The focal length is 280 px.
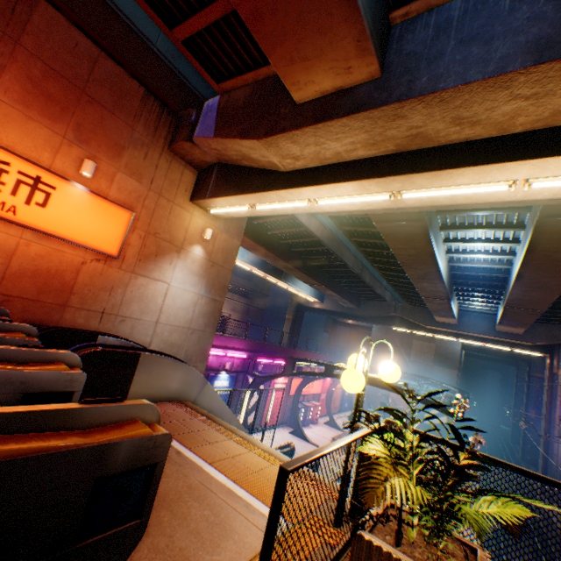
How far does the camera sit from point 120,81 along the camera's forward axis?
883cm

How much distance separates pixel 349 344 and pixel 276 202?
200 ft

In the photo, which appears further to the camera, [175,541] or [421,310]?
[421,310]

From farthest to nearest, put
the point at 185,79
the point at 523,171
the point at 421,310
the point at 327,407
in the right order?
the point at 421,310
the point at 327,407
the point at 185,79
the point at 523,171

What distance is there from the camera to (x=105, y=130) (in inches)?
339

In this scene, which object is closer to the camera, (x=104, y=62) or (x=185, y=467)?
(x=185, y=467)

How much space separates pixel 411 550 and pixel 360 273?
25.9m

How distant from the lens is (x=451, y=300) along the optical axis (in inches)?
926

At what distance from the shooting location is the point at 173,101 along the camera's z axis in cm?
1039

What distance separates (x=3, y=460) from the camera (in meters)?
1.47

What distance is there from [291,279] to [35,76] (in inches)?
1101

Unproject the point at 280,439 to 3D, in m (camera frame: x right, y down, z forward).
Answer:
(-0.04, 12.84, 22.64)

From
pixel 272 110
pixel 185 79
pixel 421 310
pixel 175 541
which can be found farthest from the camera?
pixel 421 310

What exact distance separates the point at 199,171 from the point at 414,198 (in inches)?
324

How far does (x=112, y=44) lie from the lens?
8625mm

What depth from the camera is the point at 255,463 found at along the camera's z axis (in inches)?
172

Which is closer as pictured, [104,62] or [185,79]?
[104,62]

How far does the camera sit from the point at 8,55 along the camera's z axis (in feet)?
22.3

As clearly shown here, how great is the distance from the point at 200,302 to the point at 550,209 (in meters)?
12.7

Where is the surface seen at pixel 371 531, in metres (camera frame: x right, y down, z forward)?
(0.88, 2.42, 2.71)

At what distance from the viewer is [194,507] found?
10.1 ft

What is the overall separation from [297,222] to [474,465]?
17.3 metres

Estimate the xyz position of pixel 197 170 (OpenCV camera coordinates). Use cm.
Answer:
(-335, -444, 1133)
